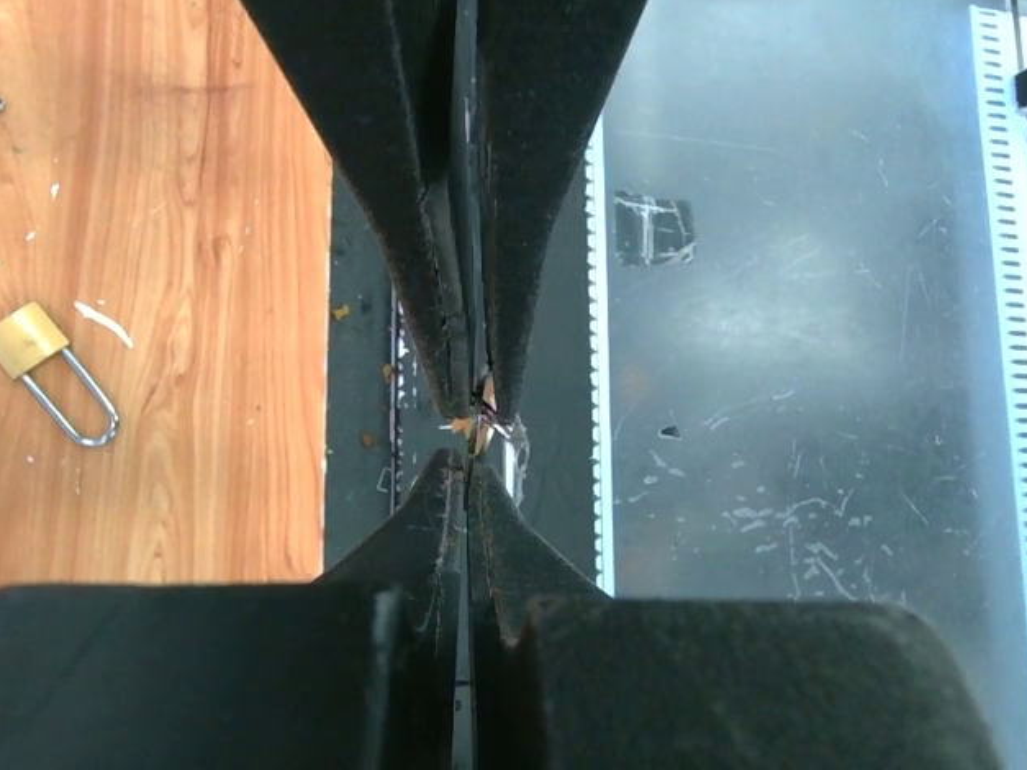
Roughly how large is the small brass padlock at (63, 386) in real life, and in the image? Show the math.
True span ~ 7.2 cm
Edges: (7, 318), (108, 441)
Span in pixels = sqrt((108 - 7)**2 + (441 - 318)**2) = 159 px
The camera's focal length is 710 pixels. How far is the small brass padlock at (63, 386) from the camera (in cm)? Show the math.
Depth = focal length * true span / span in pixels = 710 * 7.2 / 159 = 32.2 cm
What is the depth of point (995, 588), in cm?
50.2
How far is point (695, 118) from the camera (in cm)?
47.0
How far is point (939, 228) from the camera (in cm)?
52.7
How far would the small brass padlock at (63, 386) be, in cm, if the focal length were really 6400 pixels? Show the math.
Depth = focal length * true span / span in pixels = 6400 * 7.2 / 159 = 289.8 cm
